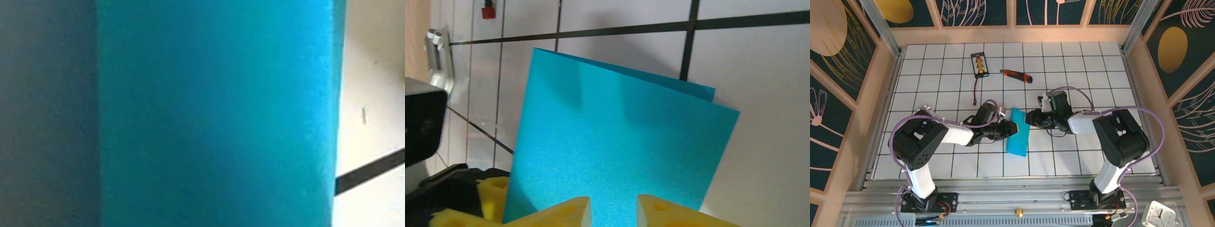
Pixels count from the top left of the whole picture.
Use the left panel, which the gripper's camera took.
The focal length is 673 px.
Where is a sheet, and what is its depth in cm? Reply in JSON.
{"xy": [209, 160], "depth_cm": 5.9}
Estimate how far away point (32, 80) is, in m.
0.085
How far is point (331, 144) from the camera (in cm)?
6.6
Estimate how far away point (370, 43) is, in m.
0.149
